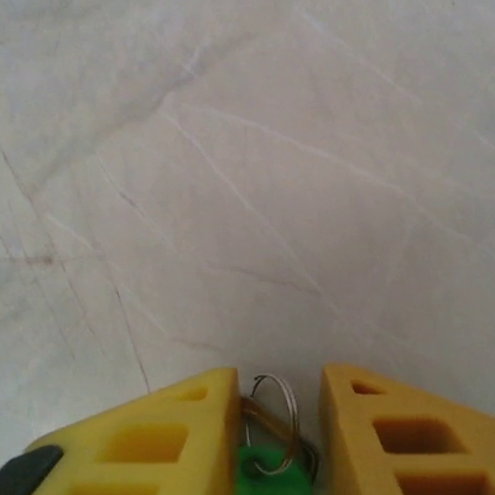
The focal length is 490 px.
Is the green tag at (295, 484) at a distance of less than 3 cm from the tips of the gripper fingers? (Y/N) Y
